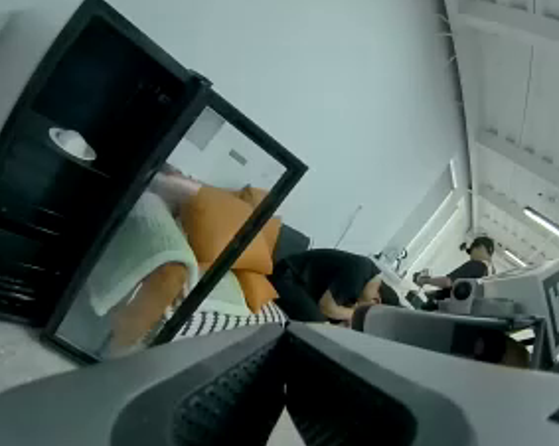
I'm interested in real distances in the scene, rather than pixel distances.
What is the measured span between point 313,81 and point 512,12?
162.5 cm

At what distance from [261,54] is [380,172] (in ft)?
5.44

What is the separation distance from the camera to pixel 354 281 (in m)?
1.50

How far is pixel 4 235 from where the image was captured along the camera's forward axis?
2.589 ft

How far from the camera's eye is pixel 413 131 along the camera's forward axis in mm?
2570

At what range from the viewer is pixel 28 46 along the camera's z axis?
2.448 feet

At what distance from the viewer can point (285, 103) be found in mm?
1611

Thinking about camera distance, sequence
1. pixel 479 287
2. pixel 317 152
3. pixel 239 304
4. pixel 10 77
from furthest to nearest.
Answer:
pixel 317 152 > pixel 239 304 > pixel 10 77 > pixel 479 287

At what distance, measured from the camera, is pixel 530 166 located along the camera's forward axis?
278.3 cm

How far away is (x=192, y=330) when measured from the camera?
3.685 feet

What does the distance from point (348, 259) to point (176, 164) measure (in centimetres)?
105.8

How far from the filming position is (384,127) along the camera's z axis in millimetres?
2271

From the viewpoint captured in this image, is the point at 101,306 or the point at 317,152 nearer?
the point at 101,306

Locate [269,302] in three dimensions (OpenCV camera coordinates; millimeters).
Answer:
(-49, 400, 1486)

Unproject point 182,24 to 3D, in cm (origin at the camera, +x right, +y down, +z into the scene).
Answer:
(-41.9, -83.4, 105.5)

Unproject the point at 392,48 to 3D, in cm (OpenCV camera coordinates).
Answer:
(81.9, -123.4, 182.0)

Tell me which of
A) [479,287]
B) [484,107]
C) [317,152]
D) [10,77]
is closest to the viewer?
[479,287]

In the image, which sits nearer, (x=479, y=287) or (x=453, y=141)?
(x=479, y=287)

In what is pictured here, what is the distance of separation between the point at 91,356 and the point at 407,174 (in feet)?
9.82

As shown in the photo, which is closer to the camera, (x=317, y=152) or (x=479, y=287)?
(x=479, y=287)

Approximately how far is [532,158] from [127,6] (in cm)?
400.4

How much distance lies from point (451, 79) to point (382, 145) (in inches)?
43.58

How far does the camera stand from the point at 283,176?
33.58 inches
